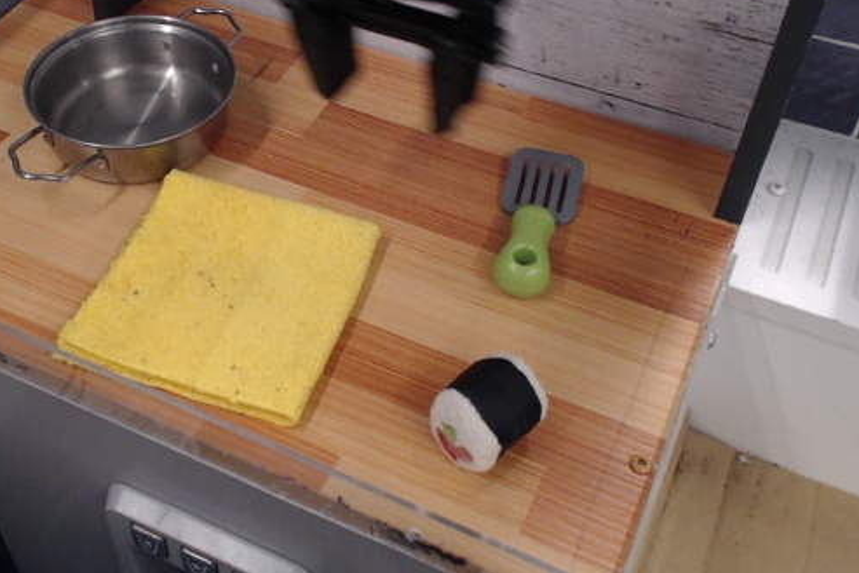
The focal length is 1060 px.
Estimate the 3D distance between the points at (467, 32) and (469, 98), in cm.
5.0
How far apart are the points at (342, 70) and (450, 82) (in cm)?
6.9
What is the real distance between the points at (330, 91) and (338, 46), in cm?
2.0
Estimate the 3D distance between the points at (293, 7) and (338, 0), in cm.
1.9
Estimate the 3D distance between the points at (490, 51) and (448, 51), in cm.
1.6
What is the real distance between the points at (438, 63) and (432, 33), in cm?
1.2
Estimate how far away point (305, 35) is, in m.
0.447
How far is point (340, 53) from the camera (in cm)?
46.4
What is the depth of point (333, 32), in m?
0.456
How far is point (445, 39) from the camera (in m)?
0.406
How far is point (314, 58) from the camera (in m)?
0.454
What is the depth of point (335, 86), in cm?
47.0
